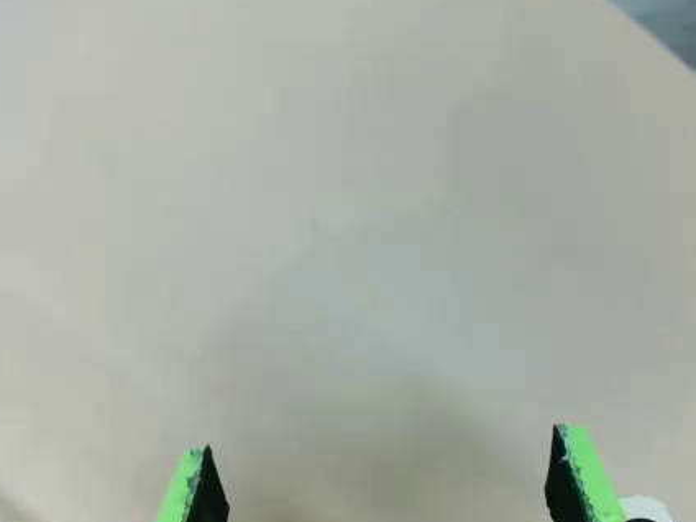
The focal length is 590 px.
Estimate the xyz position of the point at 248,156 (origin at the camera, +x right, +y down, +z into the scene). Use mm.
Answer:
(-43, -46, 256)

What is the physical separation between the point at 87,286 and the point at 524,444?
0.201 meters

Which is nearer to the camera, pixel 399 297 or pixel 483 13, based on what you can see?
pixel 399 297

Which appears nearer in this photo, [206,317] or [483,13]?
[206,317]

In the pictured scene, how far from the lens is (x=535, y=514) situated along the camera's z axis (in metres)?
0.239

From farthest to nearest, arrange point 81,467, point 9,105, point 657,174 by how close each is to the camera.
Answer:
point 657,174 > point 9,105 > point 81,467

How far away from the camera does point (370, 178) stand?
0.260m

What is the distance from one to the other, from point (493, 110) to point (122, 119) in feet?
0.564

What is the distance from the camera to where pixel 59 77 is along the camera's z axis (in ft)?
0.835

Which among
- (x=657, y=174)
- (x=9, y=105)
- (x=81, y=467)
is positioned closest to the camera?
(x=81, y=467)

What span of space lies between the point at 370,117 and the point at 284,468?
0.516 ft

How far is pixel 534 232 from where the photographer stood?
0.263 meters

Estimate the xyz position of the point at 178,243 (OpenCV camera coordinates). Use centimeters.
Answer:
(-7.2, -0.8, 24.6)

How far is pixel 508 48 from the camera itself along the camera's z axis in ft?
0.922

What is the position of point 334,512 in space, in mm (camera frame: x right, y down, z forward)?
(-6, 104, 231)

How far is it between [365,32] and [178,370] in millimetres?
177

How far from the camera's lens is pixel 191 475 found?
0.407ft

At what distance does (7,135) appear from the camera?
0.247m

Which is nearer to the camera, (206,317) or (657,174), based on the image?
(206,317)

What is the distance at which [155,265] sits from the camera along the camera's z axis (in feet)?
0.797

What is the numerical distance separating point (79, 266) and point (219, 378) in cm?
7.8

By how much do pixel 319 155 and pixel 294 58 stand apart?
0.050m

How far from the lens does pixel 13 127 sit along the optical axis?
24.8 centimetres
